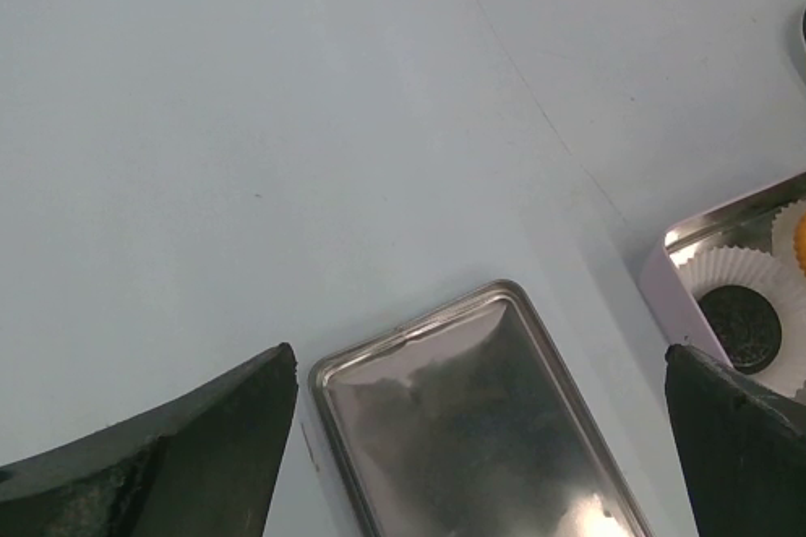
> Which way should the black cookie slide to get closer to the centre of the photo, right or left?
Left.
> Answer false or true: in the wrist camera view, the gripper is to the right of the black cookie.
False.
